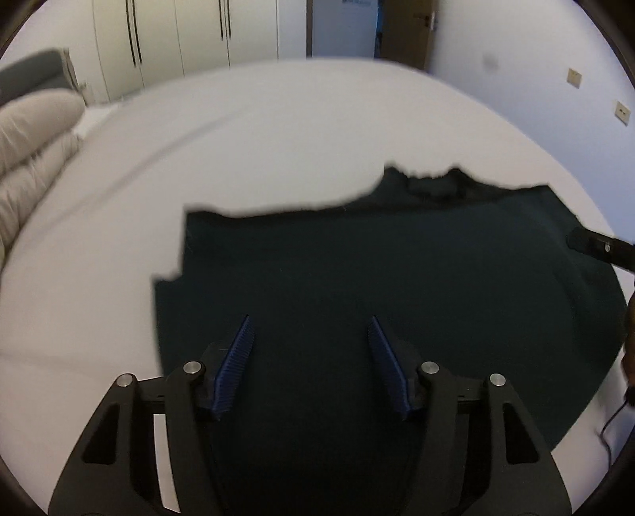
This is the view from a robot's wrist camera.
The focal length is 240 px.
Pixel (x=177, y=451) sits 1.8 in from the camera.
